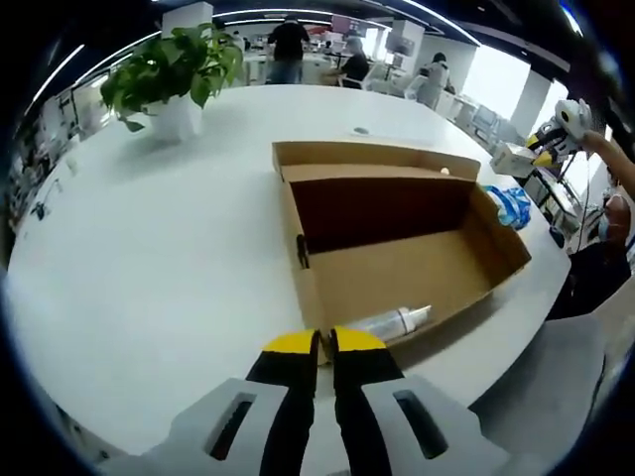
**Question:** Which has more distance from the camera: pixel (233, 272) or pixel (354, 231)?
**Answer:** Pixel (354, 231).

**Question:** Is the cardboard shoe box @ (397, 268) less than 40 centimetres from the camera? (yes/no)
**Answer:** Yes.

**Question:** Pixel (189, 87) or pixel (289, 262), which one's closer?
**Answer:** Pixel (289, 262).

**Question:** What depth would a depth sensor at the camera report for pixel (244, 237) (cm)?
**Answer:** 24.8 centimetres.

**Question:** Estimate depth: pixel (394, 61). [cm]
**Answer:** 257.7 centimetres.

